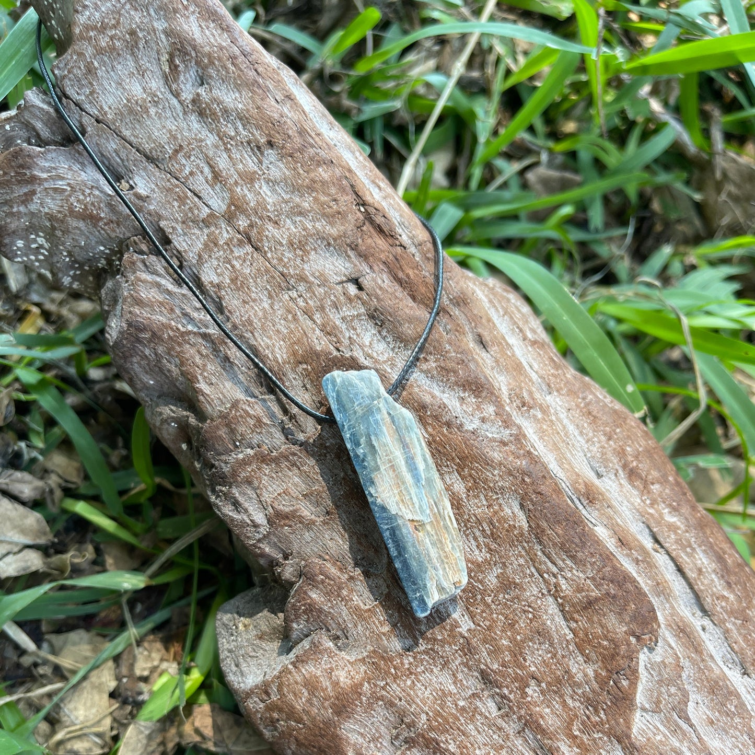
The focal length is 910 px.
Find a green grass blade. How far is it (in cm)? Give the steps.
Position in the image: (469, 30)
Edge pixels: (354, 66), (590, 48)
Apparent span = √((590 - 354)² + (66 - 48)²) = 237 px
Physical span ≈ 6.8 cm
Depth = focal length · physical span / apparent span = 910 · 6.8 / 237 = 26.1 cm
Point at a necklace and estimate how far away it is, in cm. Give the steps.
Position in the image: (362, 433)
Edge pixels: (41, 25), (462, 587)
Apparent span = √((462 - 41)² + (587 - 25)²) = 702 px
Physical span ≈ 15.4 cm
Depth = focal length · physical span / apparent span = 910 · 15.4 / 702 = 20.0 cm
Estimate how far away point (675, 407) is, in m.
0.303
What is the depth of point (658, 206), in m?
0.335
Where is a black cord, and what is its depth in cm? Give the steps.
Position in the image: (203, 301)
Edge pixels: (37, 59), (408, 373)
Apparent span = √((408 - 37)² + (373 - 59)²) = 486 px
Physical span ≈ 11.1 cm
Depth = focal length · physical span / apparent span = 910 · 11.1 / 486 = 20.8 cm
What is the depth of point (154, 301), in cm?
20.7
